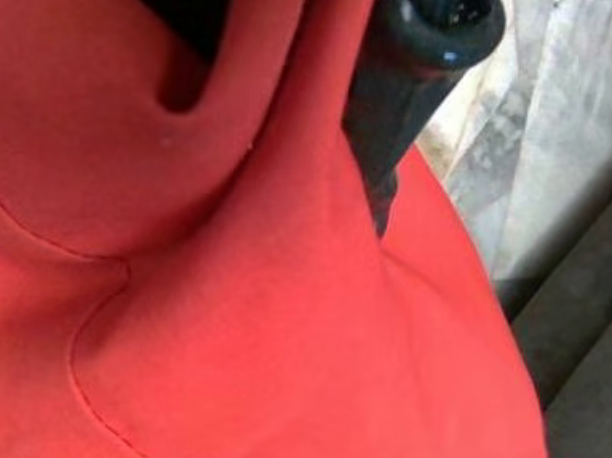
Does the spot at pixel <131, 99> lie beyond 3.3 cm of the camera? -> Yes.
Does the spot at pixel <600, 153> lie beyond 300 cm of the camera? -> No.
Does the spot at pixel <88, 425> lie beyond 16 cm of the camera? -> No.
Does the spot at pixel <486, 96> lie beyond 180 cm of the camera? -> No.
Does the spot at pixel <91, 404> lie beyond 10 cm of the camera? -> No.
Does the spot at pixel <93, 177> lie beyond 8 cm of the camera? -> No.
